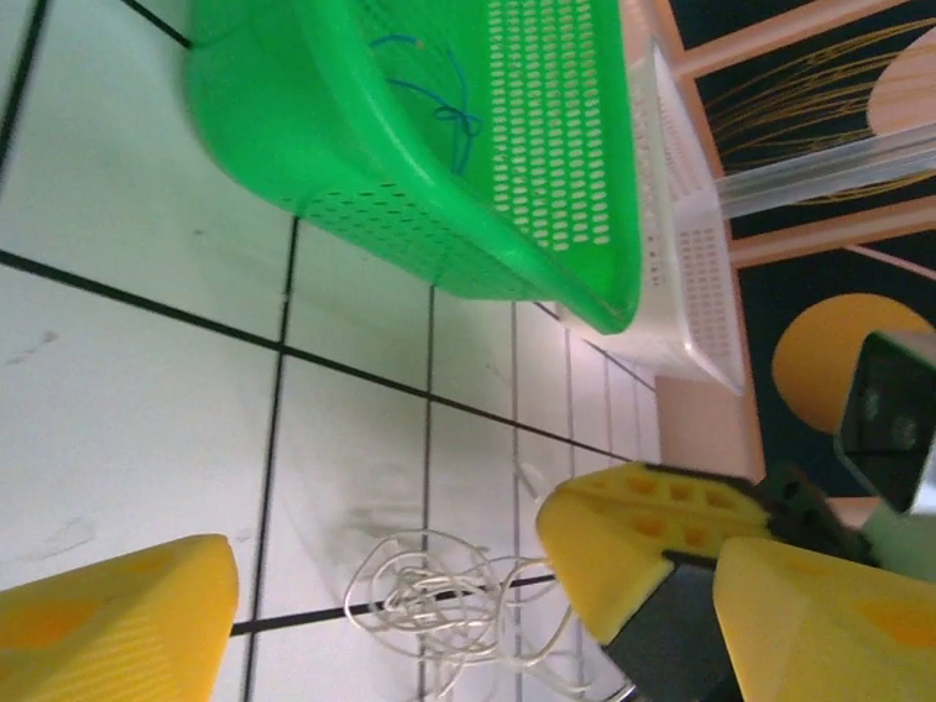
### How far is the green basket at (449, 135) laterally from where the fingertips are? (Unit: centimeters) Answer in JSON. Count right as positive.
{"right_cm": -1.3}

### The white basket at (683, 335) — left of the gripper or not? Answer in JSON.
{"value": false}

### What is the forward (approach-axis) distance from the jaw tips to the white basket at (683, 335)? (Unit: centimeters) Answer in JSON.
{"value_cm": 29.4}

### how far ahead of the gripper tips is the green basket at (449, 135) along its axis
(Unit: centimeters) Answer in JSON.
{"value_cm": 30.7}

